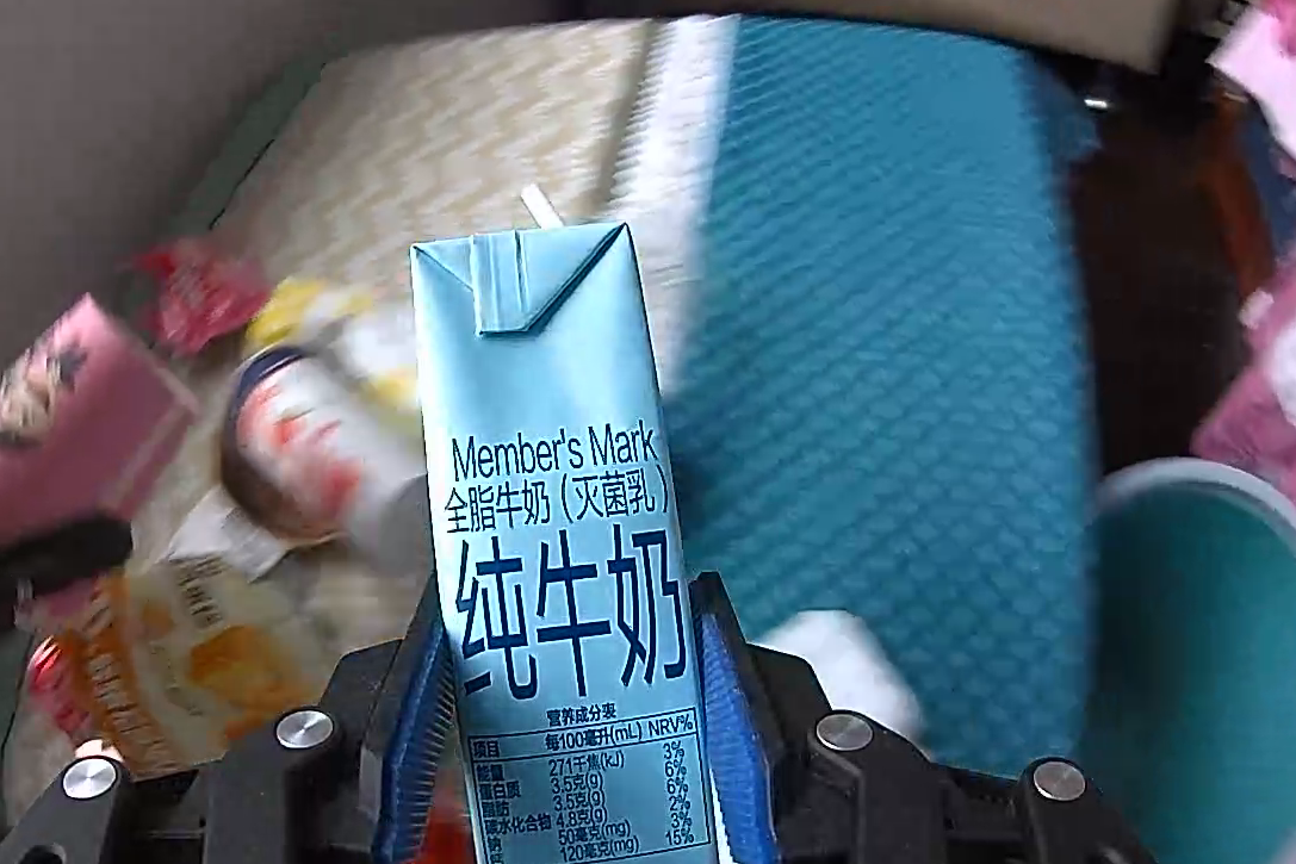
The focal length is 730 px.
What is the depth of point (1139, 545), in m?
0.313
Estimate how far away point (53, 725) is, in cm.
30.2
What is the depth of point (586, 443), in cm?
11.2
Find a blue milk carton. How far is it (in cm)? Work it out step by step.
Position in the image: (551, 485)
Edges: (443, 607), (682, 573)
Apparent span = sqrt((682 - 443)**2 + (607 - 573)**2) = 241 px
True span ~ 3.7 cm
Depth = focal length * true span / apparent span = 730 * 3.7 / 241 = 11.2 cm
